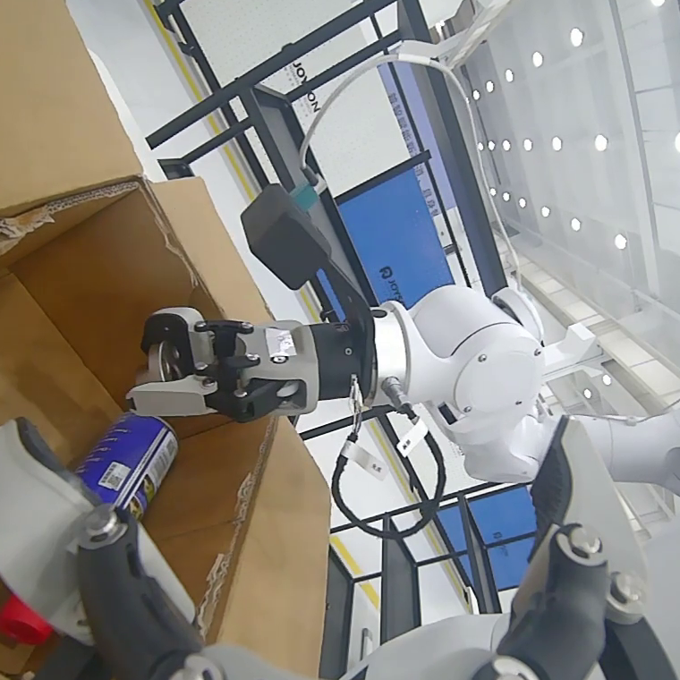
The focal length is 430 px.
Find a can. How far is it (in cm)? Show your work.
Position in the image: (127, 465)
Edges: (98, 442), (163, 478)
Apparent size = √((163 - 98)² + (478 - 442)²) = 74 px
Real size ≈ 6.0 cm
Distance = focal length · real size / apparent size = 430 · 6.0 / 74 = 34.9 cm
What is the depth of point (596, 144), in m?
4.71
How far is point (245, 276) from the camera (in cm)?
46.3
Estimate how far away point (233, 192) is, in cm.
266.9
